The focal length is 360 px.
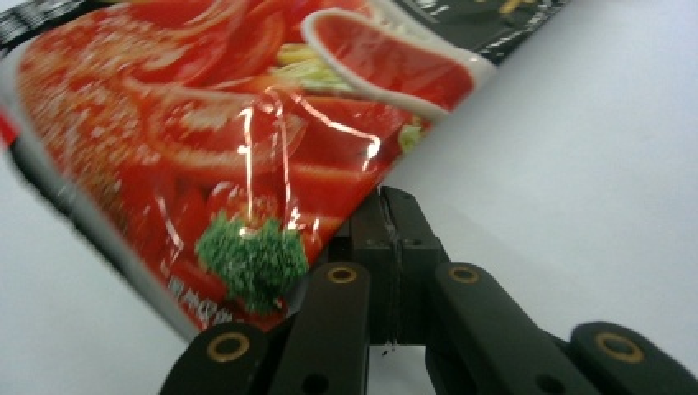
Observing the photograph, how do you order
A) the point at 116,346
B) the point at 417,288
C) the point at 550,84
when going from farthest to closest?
the point at 550,84
the point at 116,346
the point at 417,288

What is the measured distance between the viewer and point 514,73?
0.129 metres

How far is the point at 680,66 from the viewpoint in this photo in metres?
0.126

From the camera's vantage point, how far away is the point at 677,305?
99 mm

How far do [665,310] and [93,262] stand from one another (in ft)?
0.559

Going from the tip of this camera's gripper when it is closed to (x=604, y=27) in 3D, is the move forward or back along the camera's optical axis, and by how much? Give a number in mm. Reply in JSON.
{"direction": "forward", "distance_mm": 21}

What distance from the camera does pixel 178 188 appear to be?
0.084 meters

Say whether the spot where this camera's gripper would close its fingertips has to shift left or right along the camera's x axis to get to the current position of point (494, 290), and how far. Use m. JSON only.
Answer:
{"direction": "right", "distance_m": 0.018}

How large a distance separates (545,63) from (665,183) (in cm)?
5.6

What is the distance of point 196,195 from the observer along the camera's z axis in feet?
0.274

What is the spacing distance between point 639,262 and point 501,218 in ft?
0.133

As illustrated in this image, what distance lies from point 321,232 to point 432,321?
31 millimetres

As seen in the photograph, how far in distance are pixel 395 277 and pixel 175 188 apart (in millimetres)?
55

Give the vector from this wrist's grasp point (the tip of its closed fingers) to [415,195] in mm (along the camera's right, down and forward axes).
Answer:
(13, -9, 3)

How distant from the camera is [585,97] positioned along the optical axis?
12.3 cm

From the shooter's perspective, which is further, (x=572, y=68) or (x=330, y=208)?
(x=572, y=68)

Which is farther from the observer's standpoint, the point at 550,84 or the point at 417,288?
the point at 550,84

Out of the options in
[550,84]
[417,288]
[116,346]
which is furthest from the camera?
[550,84]

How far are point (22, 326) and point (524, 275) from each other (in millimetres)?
151

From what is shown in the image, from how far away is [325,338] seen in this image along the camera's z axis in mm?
55

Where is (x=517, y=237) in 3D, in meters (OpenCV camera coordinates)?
(0.051, 0.012, 0.108)

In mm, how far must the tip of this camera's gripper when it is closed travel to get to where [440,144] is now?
36

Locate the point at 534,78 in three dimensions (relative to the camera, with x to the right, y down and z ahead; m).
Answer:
(0.067, -0.043, 0.128)

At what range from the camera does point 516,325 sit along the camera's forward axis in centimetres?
5.6

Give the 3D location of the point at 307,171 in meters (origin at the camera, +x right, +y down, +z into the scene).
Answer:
(-0.010, -0.006, 0.086)

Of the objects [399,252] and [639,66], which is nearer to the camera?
[399,252]

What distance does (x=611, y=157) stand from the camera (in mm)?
115
